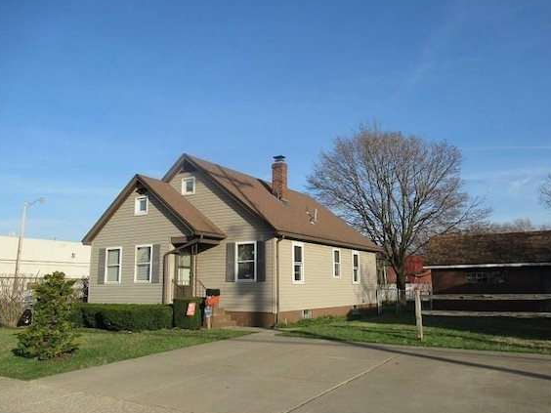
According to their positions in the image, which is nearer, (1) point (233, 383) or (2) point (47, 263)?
(1) point (233, 383)

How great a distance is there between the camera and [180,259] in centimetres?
2030

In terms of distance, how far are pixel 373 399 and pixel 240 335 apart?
8.85 metres

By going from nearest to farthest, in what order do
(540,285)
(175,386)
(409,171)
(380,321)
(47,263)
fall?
(175,386) < (380,321) < (540,285) < (409,171) < (47,263)

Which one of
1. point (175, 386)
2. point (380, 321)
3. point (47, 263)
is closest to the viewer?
point (175, 386)

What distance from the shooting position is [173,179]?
22.6m

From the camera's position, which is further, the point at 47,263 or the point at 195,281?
the point at 47,263

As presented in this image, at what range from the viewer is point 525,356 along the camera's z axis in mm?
10192

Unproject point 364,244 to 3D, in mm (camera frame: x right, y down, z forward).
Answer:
(4853, 2069, 26669)

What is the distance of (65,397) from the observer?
7.88 m

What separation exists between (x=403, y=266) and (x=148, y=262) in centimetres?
2242

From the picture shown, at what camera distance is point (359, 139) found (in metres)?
38.2

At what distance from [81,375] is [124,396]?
7.53 ft

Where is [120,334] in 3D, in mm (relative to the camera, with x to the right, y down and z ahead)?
(-5060, 4189, 16309)

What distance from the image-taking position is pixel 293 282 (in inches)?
765

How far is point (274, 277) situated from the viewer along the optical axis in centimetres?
1831

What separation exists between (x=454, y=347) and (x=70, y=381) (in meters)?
8.44

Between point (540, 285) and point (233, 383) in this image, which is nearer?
point (233, 383)

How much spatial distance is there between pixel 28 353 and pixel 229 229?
9.65m

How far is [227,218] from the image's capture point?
20.2 m

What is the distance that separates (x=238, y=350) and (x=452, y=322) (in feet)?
31.8

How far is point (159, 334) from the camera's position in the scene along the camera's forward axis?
1585 centimetres

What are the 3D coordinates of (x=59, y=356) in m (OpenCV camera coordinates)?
(-4.89, 3.40, 11.31)
